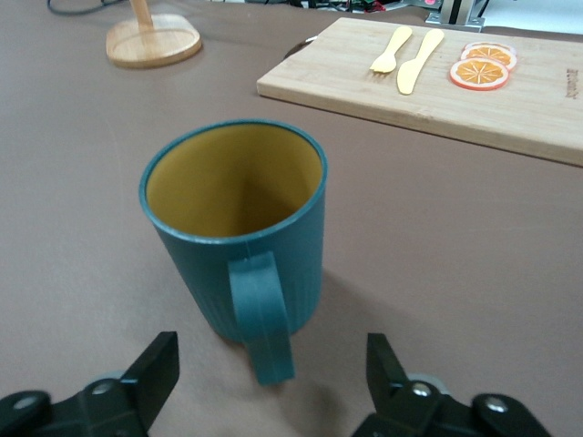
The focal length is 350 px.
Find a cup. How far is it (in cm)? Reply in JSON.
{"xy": [231, 195], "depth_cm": 21.3}
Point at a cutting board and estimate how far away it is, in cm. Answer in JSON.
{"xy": [531, 117], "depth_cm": 31.7}
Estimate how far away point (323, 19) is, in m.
0.59
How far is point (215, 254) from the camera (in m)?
0.13
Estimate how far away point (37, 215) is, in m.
0.28
